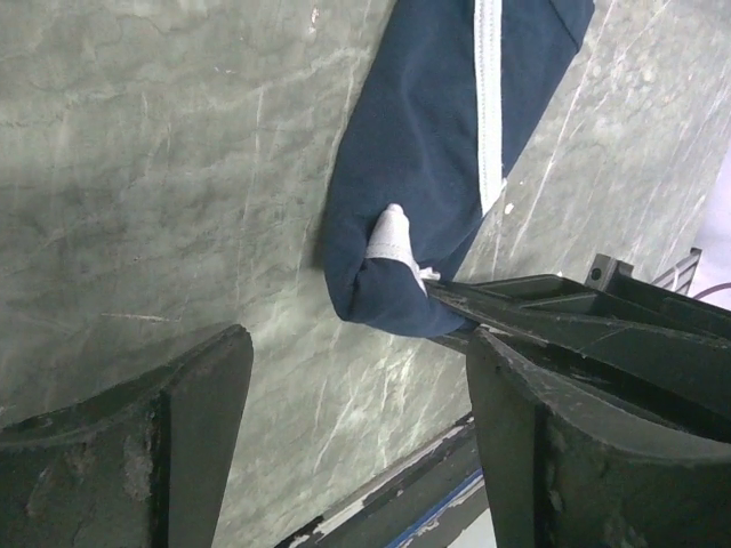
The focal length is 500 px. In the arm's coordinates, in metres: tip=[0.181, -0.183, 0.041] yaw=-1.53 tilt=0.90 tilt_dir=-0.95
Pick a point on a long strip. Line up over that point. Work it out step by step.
Long strip: pixel (431, 137)
Going straight down, the gripper lands at: (287, 297)
Gap right in the image ≈ 0.055 m
Gap up in the image ≈ 0.050 m
Image right, in the arm's axes = (cos(yaw), sin(yaw)) = (cos(-1.53), sin(-1.53)) = (0.041, -0.999)
Image up, in the arm's axes = (-sin(yaw), cos(yaw)) = (0.999, 0.041)
Move = gap right × image right + gap up × image up = 0.055 × (0.041, -0.999) + 0.050 × (0.999, 0.041) = (0.052, -0.053) m
Target = tip + move = (0.181, -0.183) + (0.052, -0.053) = (0.233, -0.236) m
Distance to move = √(0.052² + (-0.053)²) = 0.074 m
Lined up before the move (within 0.02 m)? 0.074 ≥ 0.02, so no
